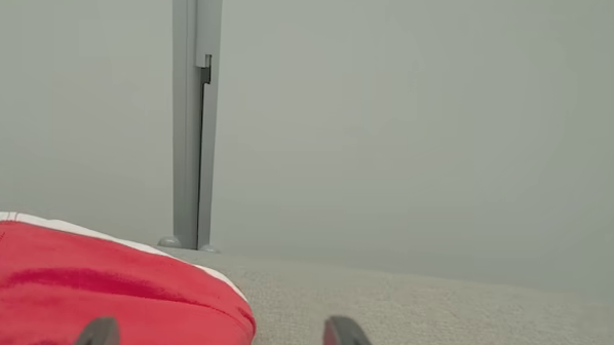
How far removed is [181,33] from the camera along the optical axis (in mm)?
676

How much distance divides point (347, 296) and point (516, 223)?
1.364 feet

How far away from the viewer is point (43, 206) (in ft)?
2.399

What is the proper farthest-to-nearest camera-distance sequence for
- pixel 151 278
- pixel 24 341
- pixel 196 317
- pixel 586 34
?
pixel 586 34 > pixel 151 278 > pixel 196 317 > pixel 24 341

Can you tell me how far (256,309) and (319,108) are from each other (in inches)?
15.39

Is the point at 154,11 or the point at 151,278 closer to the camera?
the point at 151,278

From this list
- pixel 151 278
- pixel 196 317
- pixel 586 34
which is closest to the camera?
pixel 196 317

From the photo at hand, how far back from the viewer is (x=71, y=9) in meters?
0.665

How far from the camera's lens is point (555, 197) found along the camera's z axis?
2.319 feet

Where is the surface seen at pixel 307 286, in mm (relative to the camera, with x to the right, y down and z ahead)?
(1, 86, 383)

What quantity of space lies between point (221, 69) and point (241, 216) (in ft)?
0.649

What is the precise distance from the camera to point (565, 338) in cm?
36.7

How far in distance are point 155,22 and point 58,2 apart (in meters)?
0.130

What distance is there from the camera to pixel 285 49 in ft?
2.184

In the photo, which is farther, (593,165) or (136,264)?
(593,165)

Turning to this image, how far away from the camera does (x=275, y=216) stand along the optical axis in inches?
28.53

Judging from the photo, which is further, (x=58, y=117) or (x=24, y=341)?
(x=58, y=117)

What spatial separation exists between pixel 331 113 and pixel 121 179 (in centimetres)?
31.0

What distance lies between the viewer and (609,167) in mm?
694

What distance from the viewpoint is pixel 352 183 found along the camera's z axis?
2.322 feet

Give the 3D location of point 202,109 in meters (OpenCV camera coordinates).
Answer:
(-0.144, -0.087, 0.715)

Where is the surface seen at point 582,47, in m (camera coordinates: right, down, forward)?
(0.299, -0.131, 0.659)

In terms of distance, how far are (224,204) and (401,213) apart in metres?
0.242
